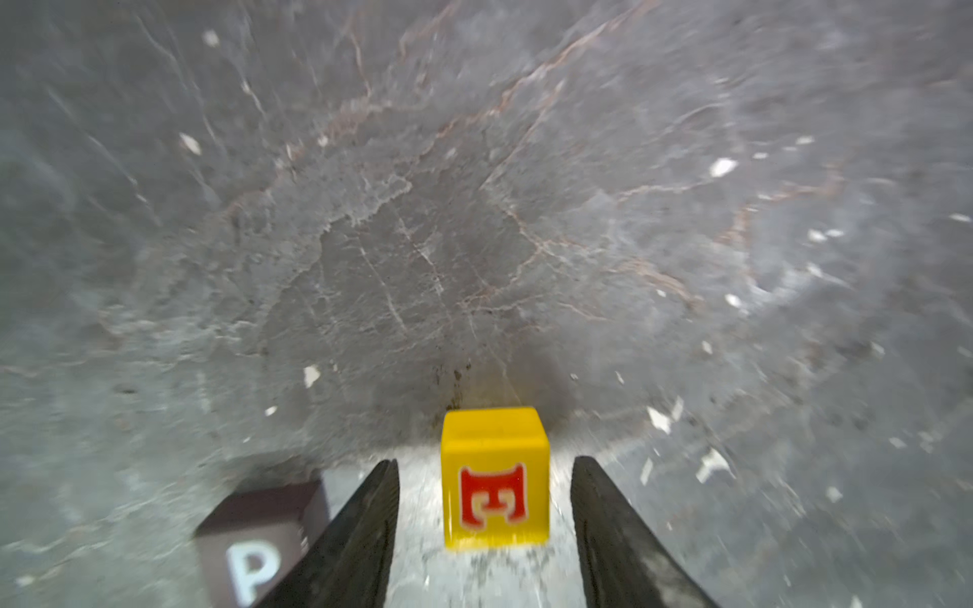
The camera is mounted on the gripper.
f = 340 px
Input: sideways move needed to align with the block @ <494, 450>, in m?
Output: 0.002 metres to the right
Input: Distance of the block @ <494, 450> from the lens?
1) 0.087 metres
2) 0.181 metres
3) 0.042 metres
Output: 1
